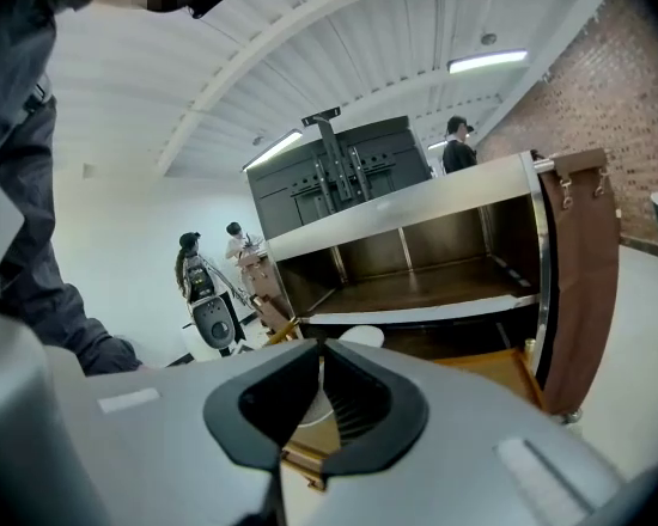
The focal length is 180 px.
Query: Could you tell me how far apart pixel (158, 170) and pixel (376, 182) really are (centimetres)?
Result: 305.7 centimetres
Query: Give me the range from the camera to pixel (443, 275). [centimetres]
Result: 61.0 centimetres
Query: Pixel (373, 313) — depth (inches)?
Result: 21.0 inches
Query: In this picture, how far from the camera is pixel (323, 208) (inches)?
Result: 41.7 inches
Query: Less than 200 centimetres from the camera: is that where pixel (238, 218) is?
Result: nope
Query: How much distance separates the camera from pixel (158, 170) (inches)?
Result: 72.0 inches
